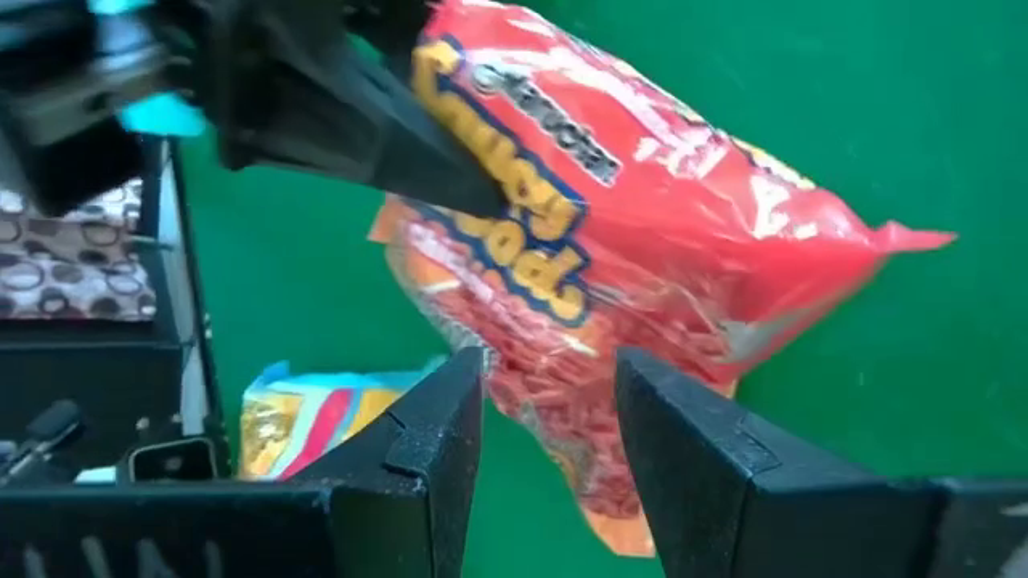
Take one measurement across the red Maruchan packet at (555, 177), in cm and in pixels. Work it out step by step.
Real size ≈ 11.8 cm
Opposite edges: (417, 46), (753, 365)
Size in the image = √((753 - 417)² + (365 - 46)²) = 463 px
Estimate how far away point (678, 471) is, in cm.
8.0
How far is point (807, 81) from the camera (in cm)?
14.5
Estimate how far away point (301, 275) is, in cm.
28.6
